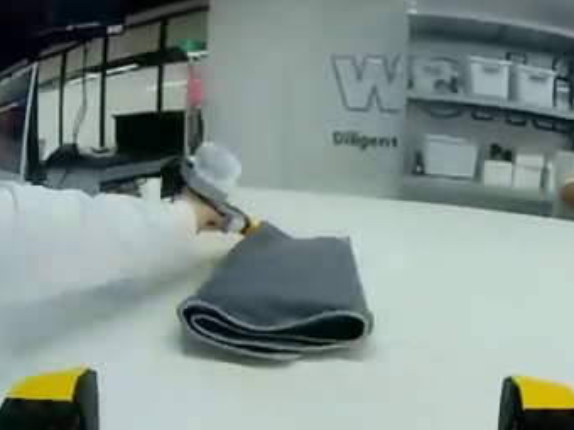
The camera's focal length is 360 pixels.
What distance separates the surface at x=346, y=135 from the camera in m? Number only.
2.82

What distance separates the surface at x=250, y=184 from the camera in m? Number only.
3.03

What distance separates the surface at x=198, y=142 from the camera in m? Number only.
2.89

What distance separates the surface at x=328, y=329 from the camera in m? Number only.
0.35

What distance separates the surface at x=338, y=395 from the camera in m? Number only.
0.29

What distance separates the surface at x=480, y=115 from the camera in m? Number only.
2.44

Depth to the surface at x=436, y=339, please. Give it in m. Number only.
0.37

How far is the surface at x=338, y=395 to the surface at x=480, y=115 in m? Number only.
2.77

